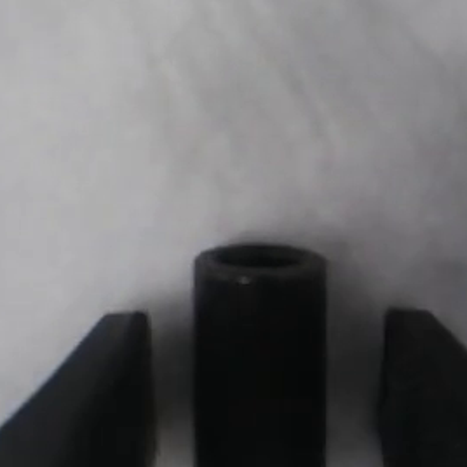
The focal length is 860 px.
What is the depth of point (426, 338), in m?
0.104
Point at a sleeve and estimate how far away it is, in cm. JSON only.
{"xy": [260, 413], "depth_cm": 11.0}
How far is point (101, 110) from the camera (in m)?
0.123
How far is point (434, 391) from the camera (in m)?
0.093
